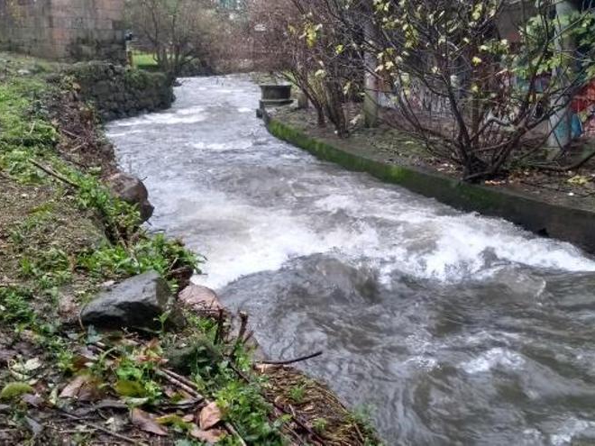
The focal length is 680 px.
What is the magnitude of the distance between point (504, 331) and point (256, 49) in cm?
1329

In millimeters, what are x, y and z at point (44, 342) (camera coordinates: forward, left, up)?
(3076, 1118, -531)

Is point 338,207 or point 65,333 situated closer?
point 65,333

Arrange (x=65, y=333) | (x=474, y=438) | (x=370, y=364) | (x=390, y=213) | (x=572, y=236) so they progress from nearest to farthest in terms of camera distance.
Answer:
(x=65, y=333) < (x=474, y=438) < (x=370, y=364) < (x=572, y=236) < (x=390, y=213)

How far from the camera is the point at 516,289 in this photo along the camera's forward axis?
6840mm

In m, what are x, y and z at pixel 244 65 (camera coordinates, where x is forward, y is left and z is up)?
(24.43, 1.88, 5.64)

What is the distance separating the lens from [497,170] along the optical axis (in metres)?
9.49

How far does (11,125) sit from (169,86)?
17.4m

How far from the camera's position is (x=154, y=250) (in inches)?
176

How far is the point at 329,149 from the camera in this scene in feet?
44.1

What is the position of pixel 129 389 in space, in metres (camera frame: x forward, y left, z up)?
(2.79, 0.68, -0.67)

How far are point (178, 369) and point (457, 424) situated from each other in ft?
7.15

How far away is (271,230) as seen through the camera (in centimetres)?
889

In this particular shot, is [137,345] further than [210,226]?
No

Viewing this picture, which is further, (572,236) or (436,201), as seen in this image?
(436,201)

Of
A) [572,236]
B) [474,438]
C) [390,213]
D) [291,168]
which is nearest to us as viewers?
[474,438]

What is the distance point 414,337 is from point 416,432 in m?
1.49

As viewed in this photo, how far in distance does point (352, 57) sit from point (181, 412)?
1161 centimetres

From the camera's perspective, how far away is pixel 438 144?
35.9 ft

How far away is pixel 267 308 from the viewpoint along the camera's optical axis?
6.41 meters

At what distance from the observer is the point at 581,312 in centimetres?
622

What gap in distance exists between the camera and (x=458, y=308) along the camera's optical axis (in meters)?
6.40

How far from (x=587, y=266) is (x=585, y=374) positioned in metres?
2.69
